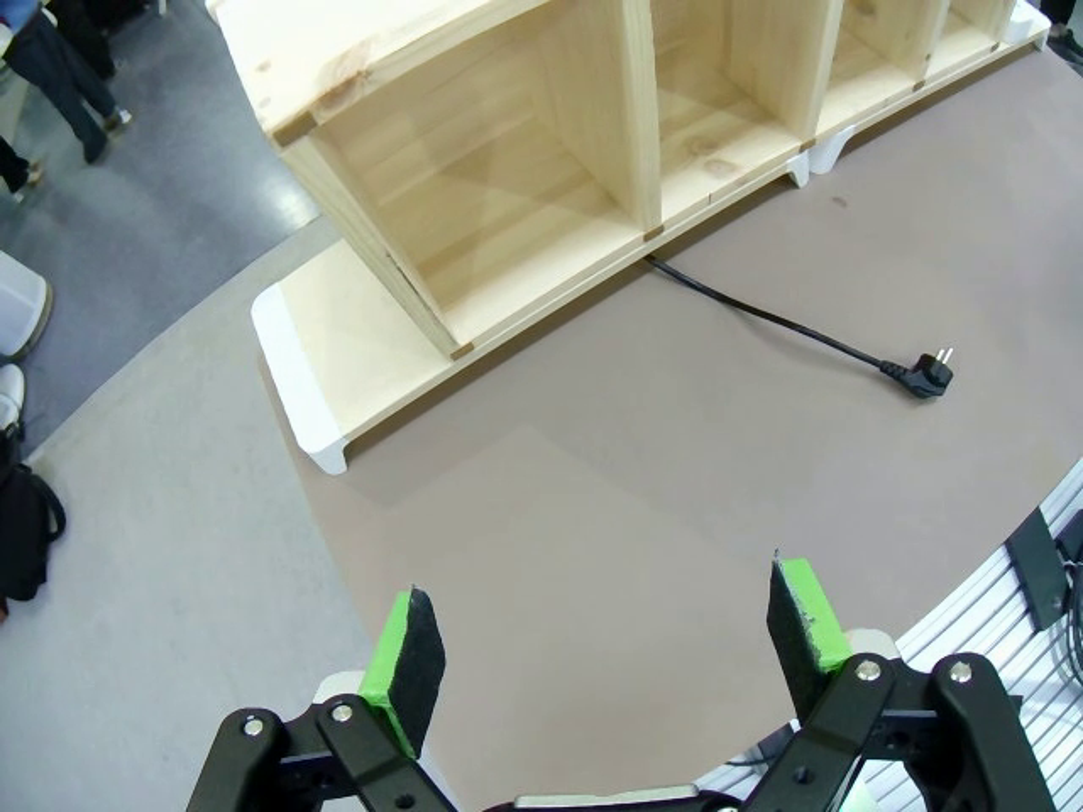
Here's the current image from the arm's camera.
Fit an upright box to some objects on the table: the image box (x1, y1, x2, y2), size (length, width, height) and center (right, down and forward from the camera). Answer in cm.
black power plug: [878, 348, 953, 399]; [8.7, 4.2, 3.3]; [33.9, -2.8, 46.7] cm

